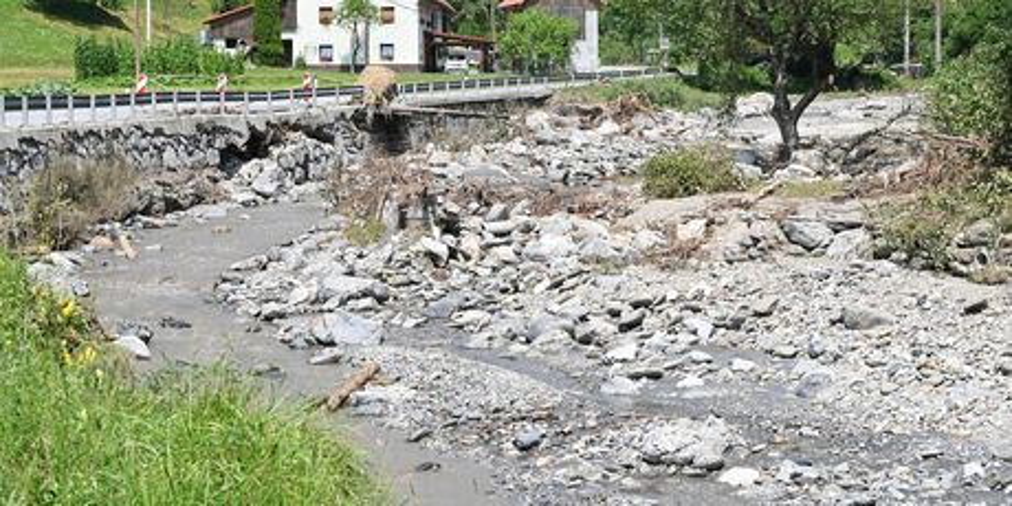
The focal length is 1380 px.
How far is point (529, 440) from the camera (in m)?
14.898
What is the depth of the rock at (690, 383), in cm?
1751.6
